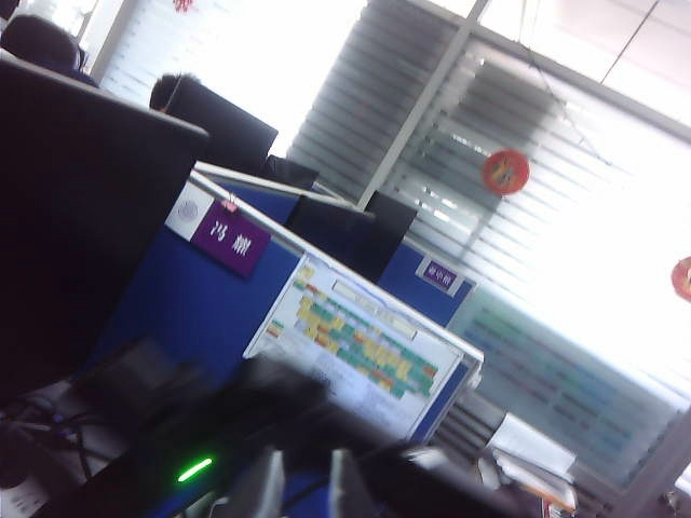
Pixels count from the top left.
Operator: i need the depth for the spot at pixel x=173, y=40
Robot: I'd estimate 2.291 metres.
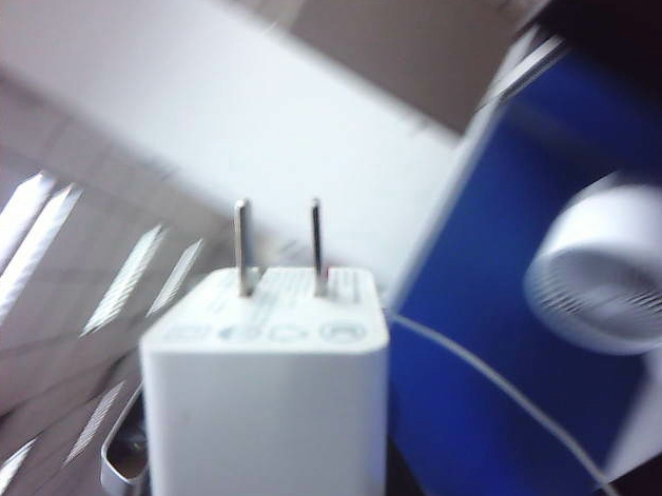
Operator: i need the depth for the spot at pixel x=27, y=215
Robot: I'd estimate 2.636 metres.
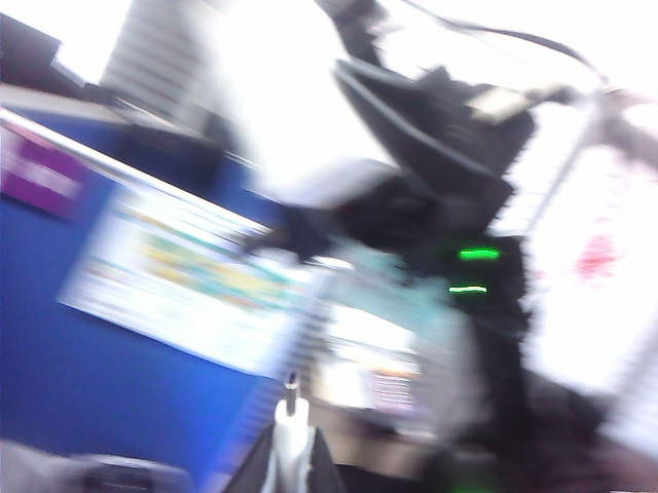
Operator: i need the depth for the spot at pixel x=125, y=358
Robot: I'd estimate 0.700 metres.
